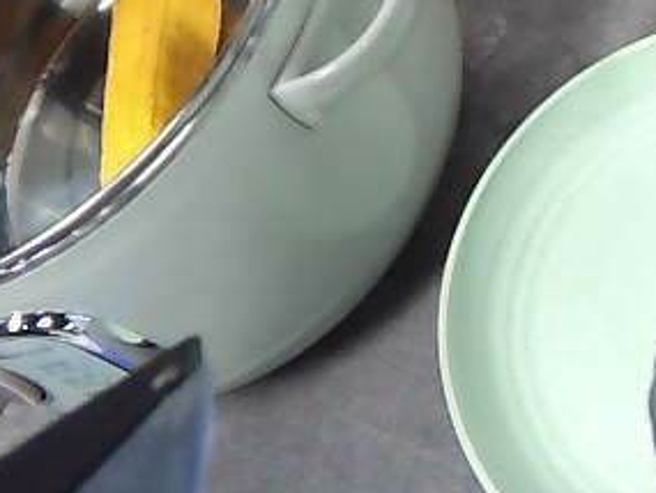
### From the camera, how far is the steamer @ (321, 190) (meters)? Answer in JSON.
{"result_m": 0.350}

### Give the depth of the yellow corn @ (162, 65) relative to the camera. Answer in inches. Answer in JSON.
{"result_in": 15.9}

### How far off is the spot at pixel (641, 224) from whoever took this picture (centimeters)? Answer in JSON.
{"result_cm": 36.4}

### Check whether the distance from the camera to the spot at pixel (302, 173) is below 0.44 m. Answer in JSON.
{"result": true}

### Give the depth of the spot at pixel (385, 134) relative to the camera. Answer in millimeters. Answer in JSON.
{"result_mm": 360}

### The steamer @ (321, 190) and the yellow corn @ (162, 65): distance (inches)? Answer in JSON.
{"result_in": 3.8}

